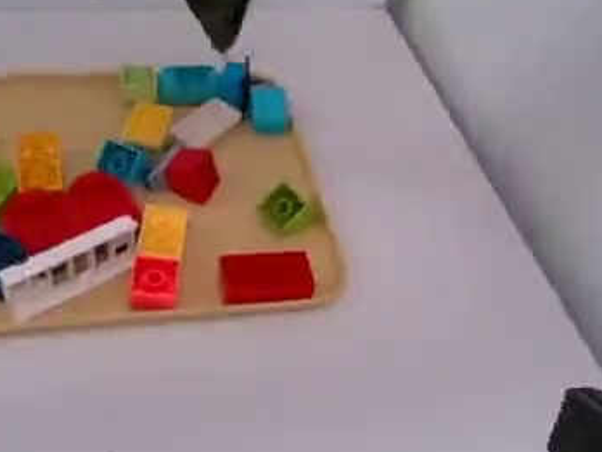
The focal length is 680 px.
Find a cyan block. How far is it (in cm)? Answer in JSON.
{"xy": [268, 96], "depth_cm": 60.8}
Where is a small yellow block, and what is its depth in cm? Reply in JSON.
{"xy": [149, 120], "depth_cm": 57.9}
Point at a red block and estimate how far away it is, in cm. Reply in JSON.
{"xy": [253, 277], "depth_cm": 47.6}
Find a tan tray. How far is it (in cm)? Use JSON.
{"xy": [83, 108], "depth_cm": 61.3}
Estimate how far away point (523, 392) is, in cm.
46.3
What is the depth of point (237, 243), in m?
0.523
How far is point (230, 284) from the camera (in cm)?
47.0
